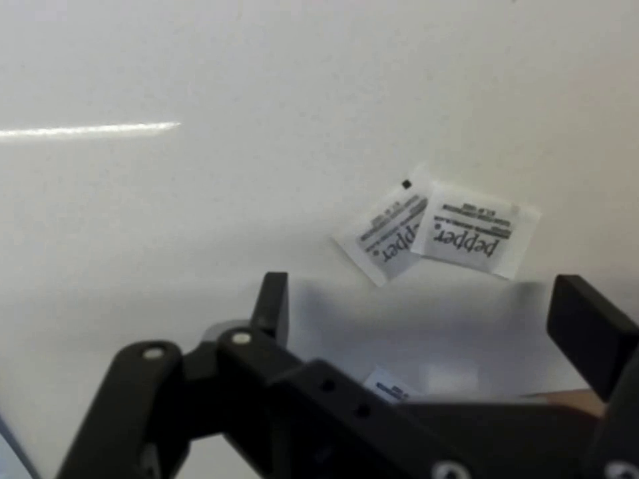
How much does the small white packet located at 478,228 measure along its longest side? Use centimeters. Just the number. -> 3.8
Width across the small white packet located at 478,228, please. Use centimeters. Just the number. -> 2.6
